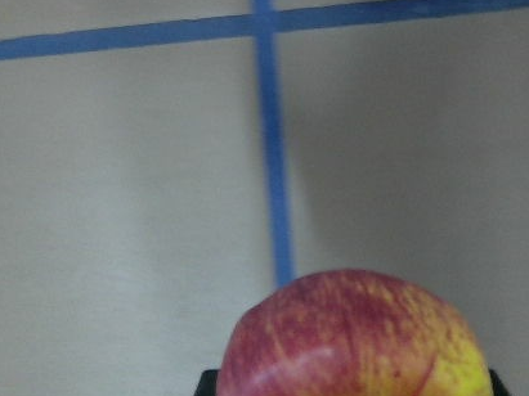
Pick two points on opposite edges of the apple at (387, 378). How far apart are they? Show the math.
Actual size: about 6.0 cm
Edges: (218, 378), (489, 378)
Size in the image = 489 - 218 = 271 px
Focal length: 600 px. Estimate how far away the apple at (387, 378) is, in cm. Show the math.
Distance = focal length * actual size / size in the image = 600 * 6.0 / 271 = 13.3 cm
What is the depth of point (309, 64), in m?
0.278
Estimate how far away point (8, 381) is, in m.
0.306
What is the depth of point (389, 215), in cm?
29.1
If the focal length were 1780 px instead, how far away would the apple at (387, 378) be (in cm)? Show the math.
Distance = focal length * actual size / size in the image = 1780 * 6.0 / 271 = 39.4 cm
